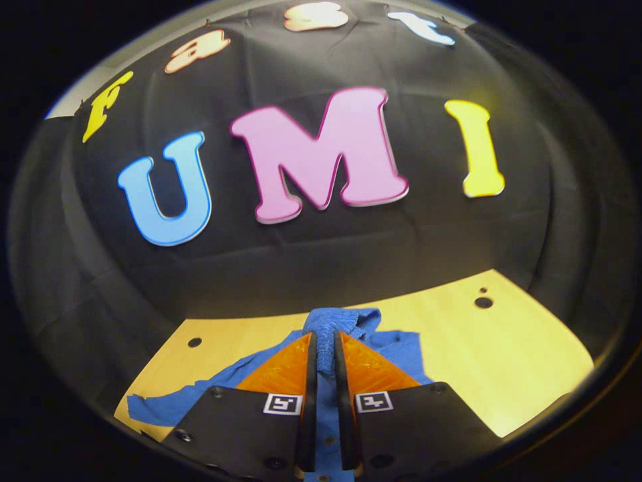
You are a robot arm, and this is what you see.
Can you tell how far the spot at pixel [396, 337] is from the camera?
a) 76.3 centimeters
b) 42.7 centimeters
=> b)
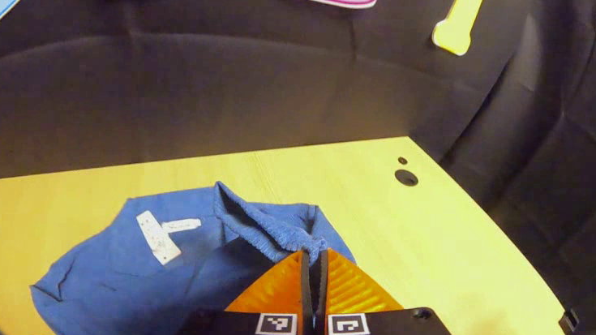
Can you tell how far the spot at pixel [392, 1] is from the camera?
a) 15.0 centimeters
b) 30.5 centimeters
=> b)
